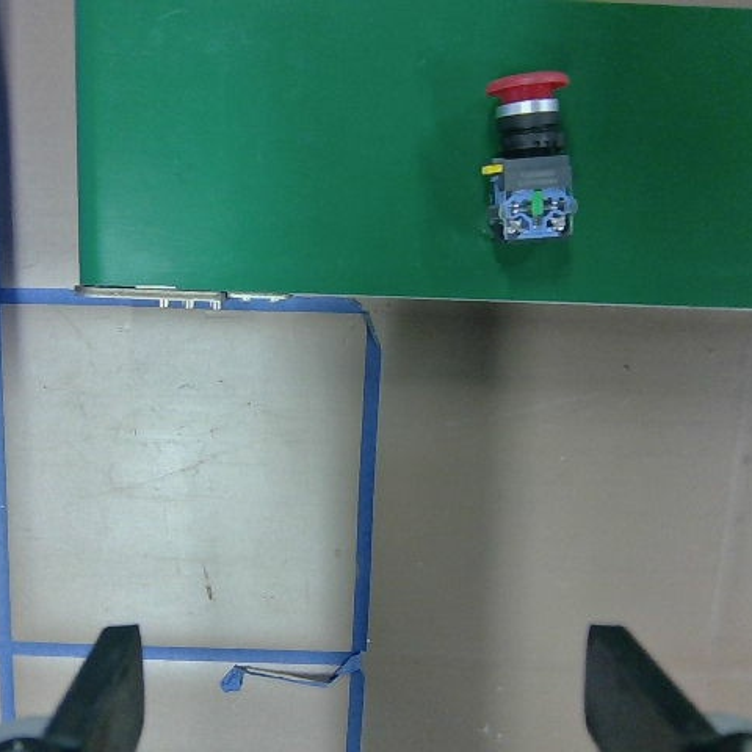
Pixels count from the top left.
Aligning the claw with the red-capped button in the gripper's own frame takes 9 centimetres to the right and 18 centimetres up.
The red-capped button lies ahead of the gripper tips, along the gripper axis, by 22 centimetres.
